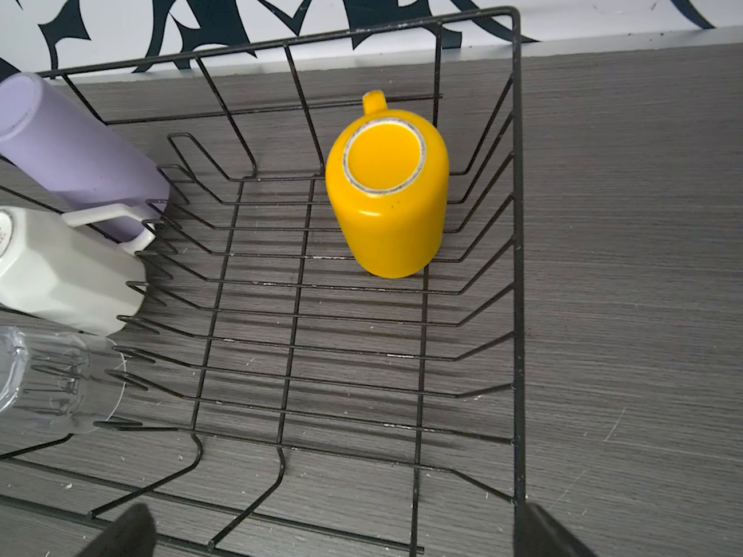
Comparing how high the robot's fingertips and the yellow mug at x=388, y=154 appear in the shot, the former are lower.
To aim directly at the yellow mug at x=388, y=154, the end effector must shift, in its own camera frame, up.
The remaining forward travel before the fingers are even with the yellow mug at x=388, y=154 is 19.0 centimetres.
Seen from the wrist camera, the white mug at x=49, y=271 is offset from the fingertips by 21.5 centimetres left.
